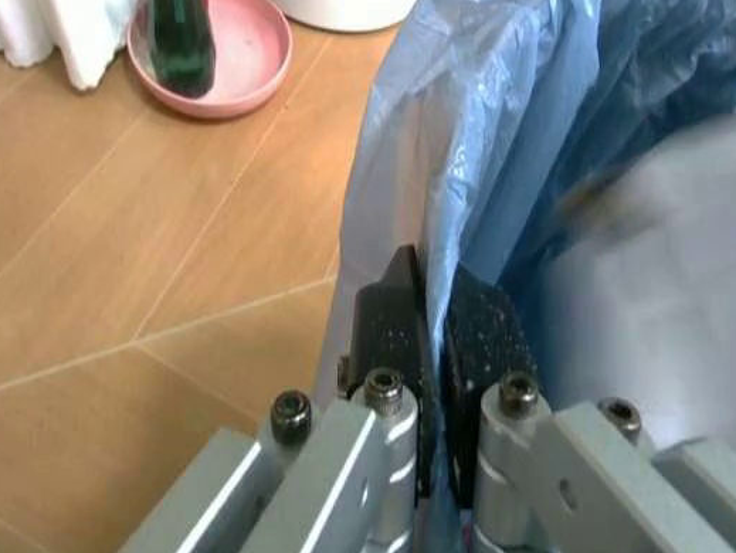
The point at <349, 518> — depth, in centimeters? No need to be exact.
7 centimeters, roughly.
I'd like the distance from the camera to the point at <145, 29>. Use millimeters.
616 millimeters, roughly.
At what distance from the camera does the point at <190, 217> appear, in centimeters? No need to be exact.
It's roughly 54 centimeters from the lens.
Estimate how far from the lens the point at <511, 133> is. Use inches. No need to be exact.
It's 5 inches away.
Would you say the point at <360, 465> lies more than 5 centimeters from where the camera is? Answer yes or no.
Yes
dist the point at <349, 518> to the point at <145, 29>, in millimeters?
Straight line: 675 millimeters.
